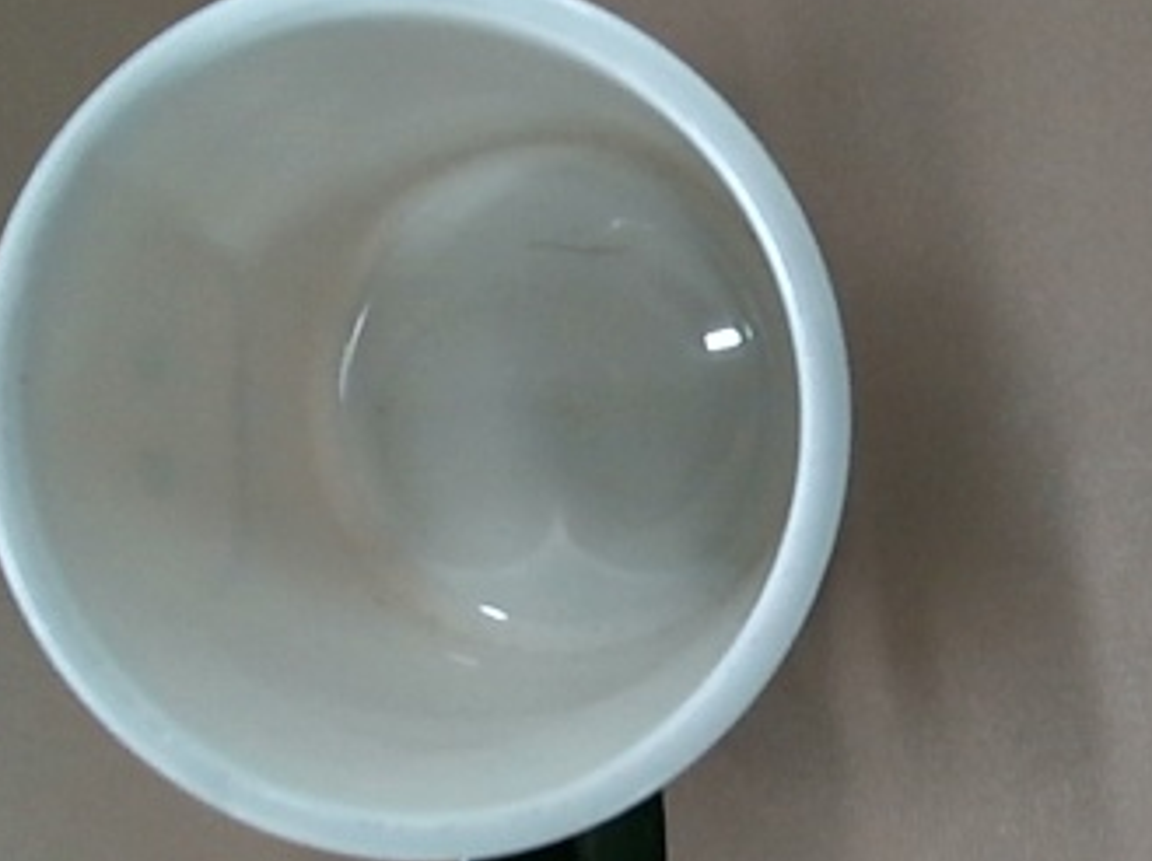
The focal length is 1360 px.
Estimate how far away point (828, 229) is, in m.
0.221
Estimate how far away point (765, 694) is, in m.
0.227
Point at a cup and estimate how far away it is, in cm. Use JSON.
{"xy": [411, 390], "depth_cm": 22.8}
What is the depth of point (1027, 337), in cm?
22.0
